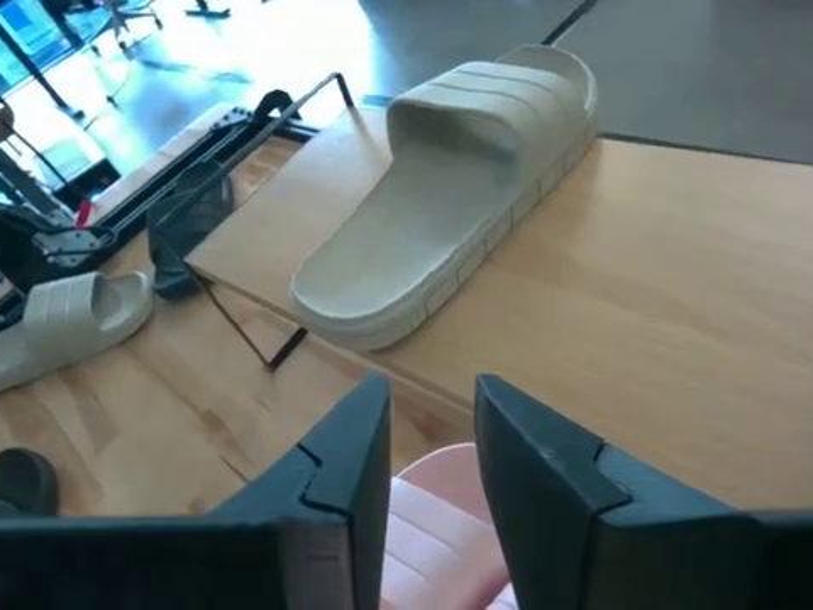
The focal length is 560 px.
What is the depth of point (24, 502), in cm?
47.7
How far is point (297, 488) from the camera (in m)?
0.062
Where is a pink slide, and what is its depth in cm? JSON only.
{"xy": [446, 570], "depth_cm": 29.9}
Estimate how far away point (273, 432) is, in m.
0.467
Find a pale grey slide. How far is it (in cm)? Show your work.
Position in the image: (87, 310)
Endpoints: (31, 289), (62, 365)
Apparent span = √((62 − 31)² + (365 − 289)²) = 82 px
Physical span ≈ 9.0 cm
Depth = focal length × physical span ÷ apparent span = 560 × 9.0 ÷ 82 = 61.5 cm
